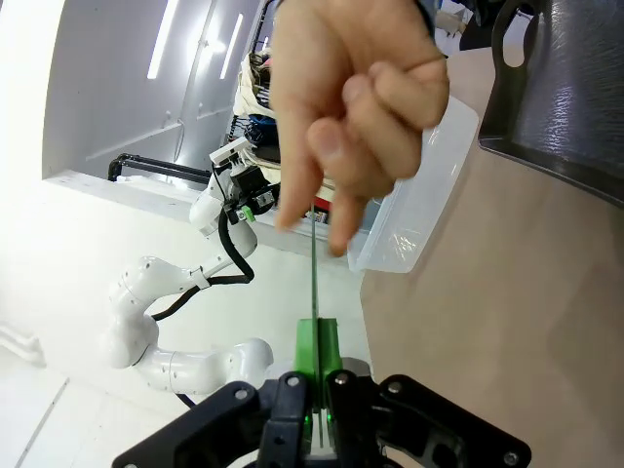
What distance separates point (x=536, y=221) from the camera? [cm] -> I'd say 30.3 centimetres.
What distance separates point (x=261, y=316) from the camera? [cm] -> I'd say 194.6 centimetres.
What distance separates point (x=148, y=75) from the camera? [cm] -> I'd say 258.5 centimetres.
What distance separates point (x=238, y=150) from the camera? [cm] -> I'd say 63.8 centimetres.
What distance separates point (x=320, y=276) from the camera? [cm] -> I'd say 184.0 centimetres.
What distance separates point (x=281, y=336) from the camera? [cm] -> I'd say 199.1 centimetres.
